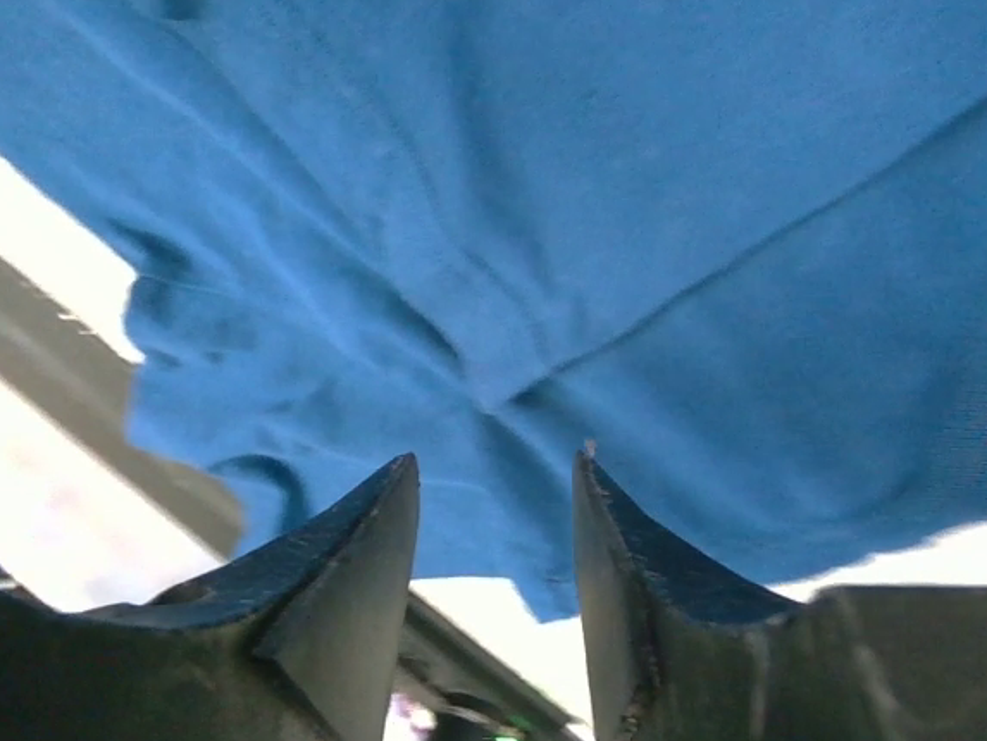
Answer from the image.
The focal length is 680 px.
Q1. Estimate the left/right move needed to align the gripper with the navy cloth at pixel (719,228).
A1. My estimate is 0.049 m right.

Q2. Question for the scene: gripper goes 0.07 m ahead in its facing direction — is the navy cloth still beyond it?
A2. No.

